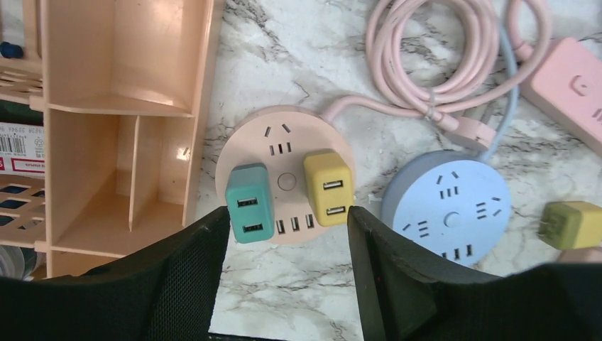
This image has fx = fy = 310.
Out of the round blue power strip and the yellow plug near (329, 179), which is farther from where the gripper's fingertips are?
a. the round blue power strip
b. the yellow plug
a. the round blue power strip

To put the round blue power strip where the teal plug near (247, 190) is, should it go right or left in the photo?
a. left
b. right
a. left

